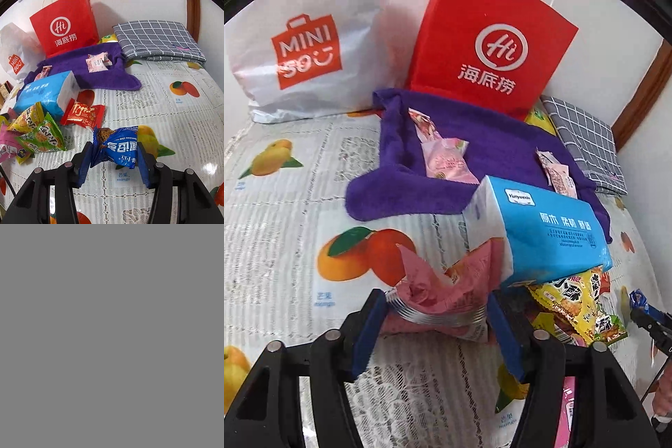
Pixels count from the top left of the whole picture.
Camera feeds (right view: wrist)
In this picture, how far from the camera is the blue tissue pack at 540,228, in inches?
6.0
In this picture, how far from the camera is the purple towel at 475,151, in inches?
11.2
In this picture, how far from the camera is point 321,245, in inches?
5.8
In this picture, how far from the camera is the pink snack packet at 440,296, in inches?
4.6
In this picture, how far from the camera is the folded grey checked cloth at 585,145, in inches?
16.3
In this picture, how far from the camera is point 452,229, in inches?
7.8
